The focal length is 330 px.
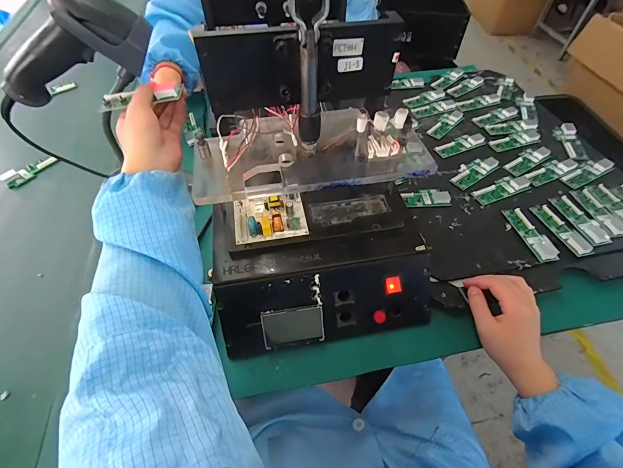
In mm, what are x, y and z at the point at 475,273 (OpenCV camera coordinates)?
(226, 55, 450)

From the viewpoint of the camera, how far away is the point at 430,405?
0.56 metres

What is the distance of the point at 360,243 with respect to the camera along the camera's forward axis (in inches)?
15.93

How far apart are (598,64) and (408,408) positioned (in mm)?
2051

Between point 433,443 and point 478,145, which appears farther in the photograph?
point 478,145

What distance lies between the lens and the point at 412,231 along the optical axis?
0.42 metres

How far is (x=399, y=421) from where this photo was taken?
531 mm

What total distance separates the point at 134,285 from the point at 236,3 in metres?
0.41

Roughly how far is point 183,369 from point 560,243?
20.50 inches

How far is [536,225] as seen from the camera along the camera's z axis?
19.79 inches

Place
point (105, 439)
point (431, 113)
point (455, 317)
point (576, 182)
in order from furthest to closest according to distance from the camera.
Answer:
1. point (431, 113)
2. point (576, 182)
3. point (455, 317)
4. point (105, 439)

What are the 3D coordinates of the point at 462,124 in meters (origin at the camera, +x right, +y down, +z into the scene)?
(0.308, -0.222, 0.665)

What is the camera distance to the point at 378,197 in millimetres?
443

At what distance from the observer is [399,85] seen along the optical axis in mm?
753

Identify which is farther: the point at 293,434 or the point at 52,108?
the point at 52,108

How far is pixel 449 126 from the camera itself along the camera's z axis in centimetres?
66.6

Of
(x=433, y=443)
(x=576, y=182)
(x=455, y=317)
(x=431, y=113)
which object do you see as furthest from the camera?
(x=431, y=113)

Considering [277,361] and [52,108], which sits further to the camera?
[52,108]

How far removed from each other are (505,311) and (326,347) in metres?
0.22

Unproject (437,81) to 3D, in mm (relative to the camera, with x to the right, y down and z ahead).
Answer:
(298, -360, 770)

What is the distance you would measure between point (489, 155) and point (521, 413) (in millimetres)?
422

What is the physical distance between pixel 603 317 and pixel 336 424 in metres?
0.41

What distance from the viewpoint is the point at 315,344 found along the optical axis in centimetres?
40.8
